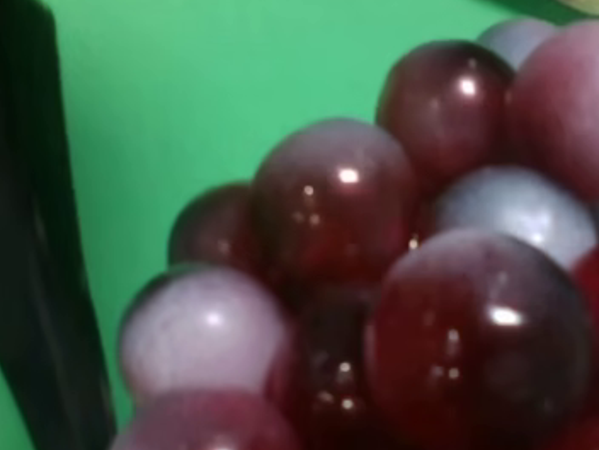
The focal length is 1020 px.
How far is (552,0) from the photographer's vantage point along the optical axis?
0.364m

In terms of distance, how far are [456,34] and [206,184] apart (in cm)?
10.3

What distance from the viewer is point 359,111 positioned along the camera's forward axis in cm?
34.3

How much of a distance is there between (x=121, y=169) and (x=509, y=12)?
0.478 ft

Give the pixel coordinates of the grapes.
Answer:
(446, 357)

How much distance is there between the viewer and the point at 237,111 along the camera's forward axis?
1.100 ft

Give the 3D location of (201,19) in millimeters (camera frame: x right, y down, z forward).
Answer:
(-32, -67, 340)

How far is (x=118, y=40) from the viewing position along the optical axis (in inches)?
13.13

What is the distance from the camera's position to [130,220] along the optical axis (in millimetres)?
321

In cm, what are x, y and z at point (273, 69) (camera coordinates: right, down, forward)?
(-0.9, -5.1, 34.1)

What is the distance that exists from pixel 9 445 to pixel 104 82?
4.54 inches

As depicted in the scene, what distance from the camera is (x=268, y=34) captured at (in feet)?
1.126

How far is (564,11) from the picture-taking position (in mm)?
365

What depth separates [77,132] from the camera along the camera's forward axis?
0.324 m

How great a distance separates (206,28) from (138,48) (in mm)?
23
